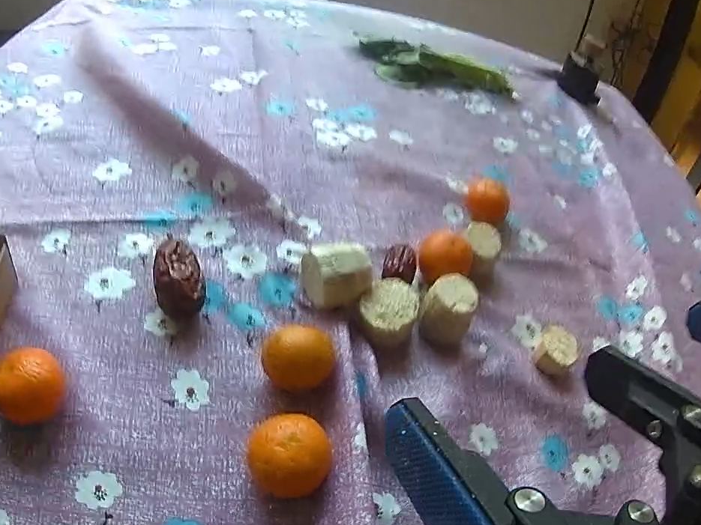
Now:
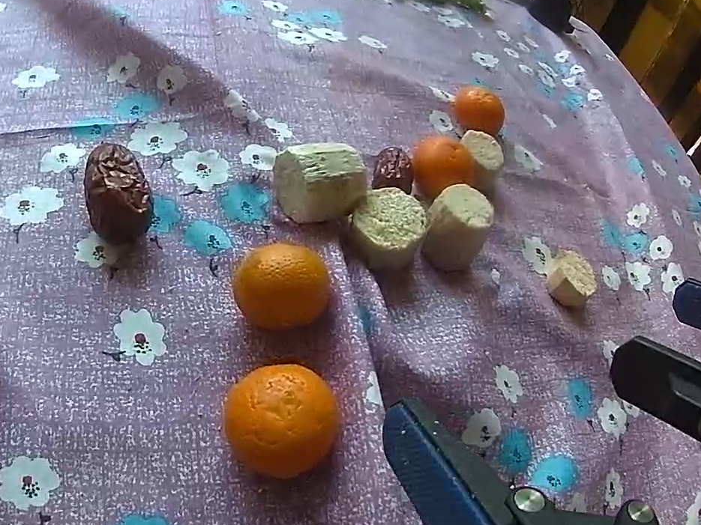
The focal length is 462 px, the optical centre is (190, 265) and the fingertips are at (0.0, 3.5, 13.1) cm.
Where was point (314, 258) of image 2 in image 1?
[324, 336]
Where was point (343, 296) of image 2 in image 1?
[345, 366]
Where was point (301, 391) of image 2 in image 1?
[302, 433]
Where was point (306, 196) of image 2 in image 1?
[322, 288]
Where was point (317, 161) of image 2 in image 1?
[332, 260]
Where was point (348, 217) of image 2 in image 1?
[356, 304]
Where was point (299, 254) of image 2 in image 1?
[310, 334]
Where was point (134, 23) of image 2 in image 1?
[194, 127]
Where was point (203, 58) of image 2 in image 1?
[252, 158]
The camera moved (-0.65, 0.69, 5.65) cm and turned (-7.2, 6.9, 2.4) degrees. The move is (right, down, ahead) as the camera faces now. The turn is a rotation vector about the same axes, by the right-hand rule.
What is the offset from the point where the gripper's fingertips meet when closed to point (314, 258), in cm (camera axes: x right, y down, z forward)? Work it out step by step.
Same point in image 1: (324, 336)
Lens distortion: small
Corrected for the turn = (324, 336) rotated by (7.2, -6.9, -2.4) degrees = (266, 272)
Parallax in x = 266 - 314 = -48 px
Pixels from centre = 266 - 190 = 76 px
Depth = (focal length · move right - pixels from centre · move ahead) / parallax = (462 · (-0.65) - 76 · 5.65) / (-48) = (-300.3 - 429.4) / (-48) = -729.7 / (-48) = 15.2 cm
Right of the camera = (x - centre x) · depth / focal length = (314 - 190) · 15.2 / 462 = 4.1 cm
Down from the camera = (y - centre y) · depth / focal length = (258 - 265) · 15.2 / 462 = -0.2 cm
From the fingertips = (right, down, depth) - fingertips = (4.1, -0.2, 15.2) - (0.0, 3.5, 13.1) = (4.1, -3.7, 2.1) cm
Between the fingers? no
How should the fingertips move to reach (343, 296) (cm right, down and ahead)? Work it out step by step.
Same point in image 1: (345, 366)
Lens distortion: small
Corrected for the turn = (345, 366) rotated by (7.2, -6.9, -2.4) degrees = (286, 299)
Parallax in x = 286 - 343 = -57 px
Pixels from centre = 286 - 190 = 96 px
Depth = (focal length · move right - pixels from centre · move ahead) / parallax = (462 · (-0.65) - 96 · 5.65) / (-57) = (-300.3 - 542.4) / (-57) = -842.7 / (-57) = 14.8 cm
Right of the camera ≈ 5.1 cm
Down from the camera ≈ 1.0 cm
From the fingertips = (right, down, depth) - fingertips = (5.1, 1.0, 14.8) - (0.0, 3.5, 13.1) = (5.1, -2.5, 1.7) cm
Between the fingers? no
